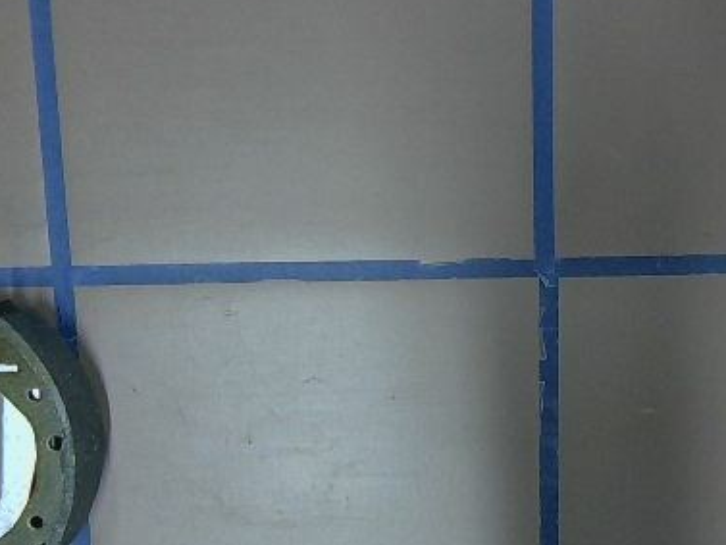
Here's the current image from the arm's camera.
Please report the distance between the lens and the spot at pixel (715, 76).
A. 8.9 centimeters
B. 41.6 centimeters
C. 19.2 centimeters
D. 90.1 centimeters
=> B.
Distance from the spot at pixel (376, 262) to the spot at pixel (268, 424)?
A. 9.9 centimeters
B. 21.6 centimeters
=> A.
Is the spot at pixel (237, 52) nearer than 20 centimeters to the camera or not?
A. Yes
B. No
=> B.
